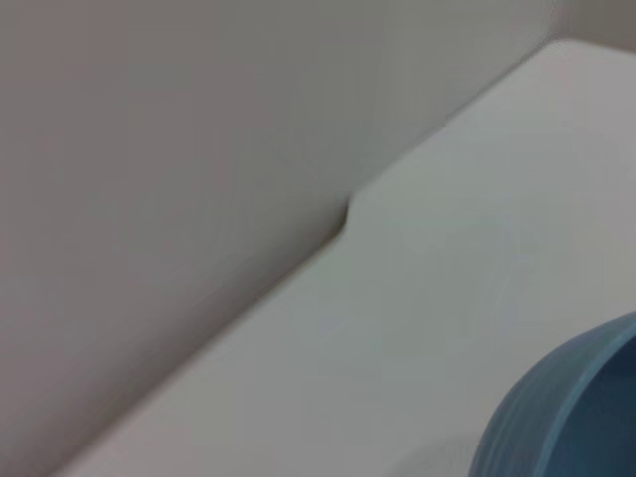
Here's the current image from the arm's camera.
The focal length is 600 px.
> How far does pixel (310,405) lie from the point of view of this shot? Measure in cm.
~34.7 cm.
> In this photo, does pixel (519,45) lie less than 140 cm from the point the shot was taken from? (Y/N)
Y.
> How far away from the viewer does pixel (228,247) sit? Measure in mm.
~389 mm.
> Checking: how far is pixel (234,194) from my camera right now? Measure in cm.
~37.6 cm.
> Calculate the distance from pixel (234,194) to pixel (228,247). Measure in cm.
~3.7 cm.
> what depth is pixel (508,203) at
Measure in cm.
~47.6 cm.
